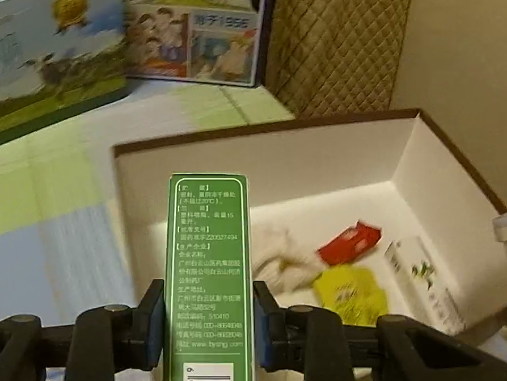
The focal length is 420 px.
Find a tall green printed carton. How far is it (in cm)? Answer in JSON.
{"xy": [210, 257], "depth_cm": 14.4}
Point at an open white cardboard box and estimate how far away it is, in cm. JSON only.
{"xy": [421, 149], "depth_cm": 45.1}
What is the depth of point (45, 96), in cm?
52.6
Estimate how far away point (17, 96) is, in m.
0.499
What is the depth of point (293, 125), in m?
0.409
